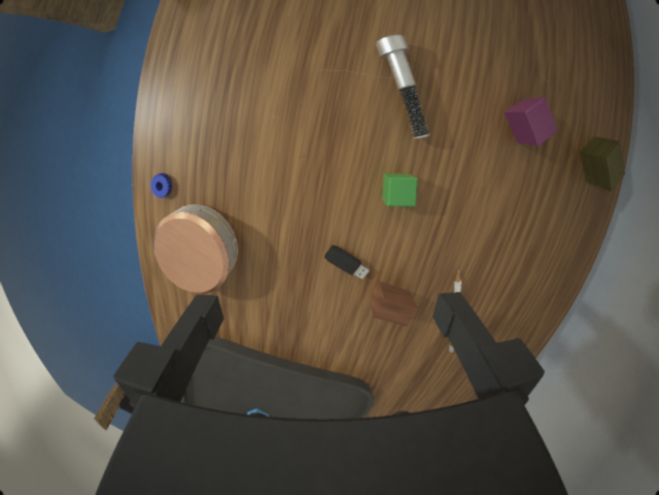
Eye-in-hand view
I need to know which is nearer the camera, the tray near (272,386) or the bolt near (404,79).
Answer:
bolt
I need to know which is nearer the camera, the cube near (400,190) or the plug near (346,262).
Answer:
cube
I need to know which is nearer the camera, the gear near (165,183) or pixel (55,224).
Answer:
gear near (165,183)
I need to know which is nearer the camera, pixel (68,212) or the can near (196,248).
Answer:
can near (196,248)
I need to know which is nearer the camera, pixel (517,191) or pixel (400,70).
Answer:
pixel (400,70)
I need to know which is nearer the camera, pixel (298,165) or pixel (460,276).
Answer:
pixel (298,165)
How much distance separates the camera from pixel (388,140) (cm)? Leave out the unit.
Answer:
20.2
Roughly how far is the bolt near (404,79) from pixel (517,191) in the actual scene (cm)? Leave out the unit.
Answer:
16.8
